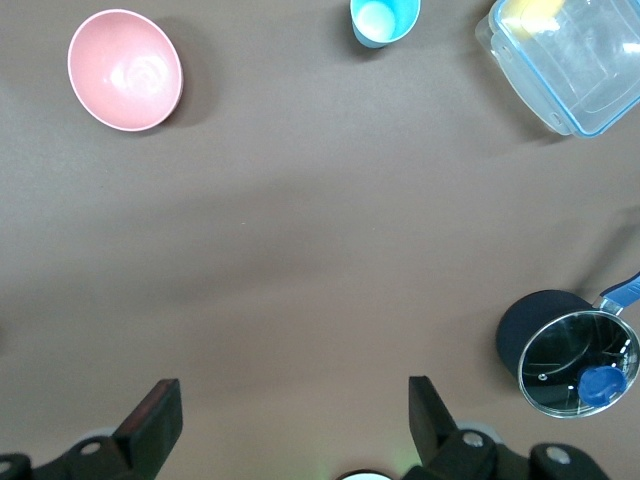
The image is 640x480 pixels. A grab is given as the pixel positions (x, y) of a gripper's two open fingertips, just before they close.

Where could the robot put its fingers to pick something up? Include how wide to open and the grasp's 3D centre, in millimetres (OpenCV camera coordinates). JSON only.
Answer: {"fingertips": [[357, 48], [371, 29]], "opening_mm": 27, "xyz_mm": [52, -250, 474]}

